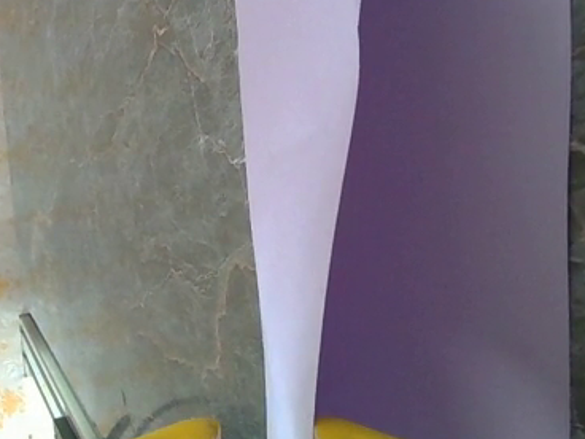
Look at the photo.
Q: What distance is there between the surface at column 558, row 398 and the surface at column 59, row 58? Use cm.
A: roughly 34.8 centimetres
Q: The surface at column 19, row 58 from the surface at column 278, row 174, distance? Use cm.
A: roughly 41.3 centimetres
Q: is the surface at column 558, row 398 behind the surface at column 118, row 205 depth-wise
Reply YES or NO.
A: NO
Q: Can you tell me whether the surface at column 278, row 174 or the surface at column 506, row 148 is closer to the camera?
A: the surface at column 506, row 148
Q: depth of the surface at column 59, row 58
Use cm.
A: roughly 36.7 centimetres
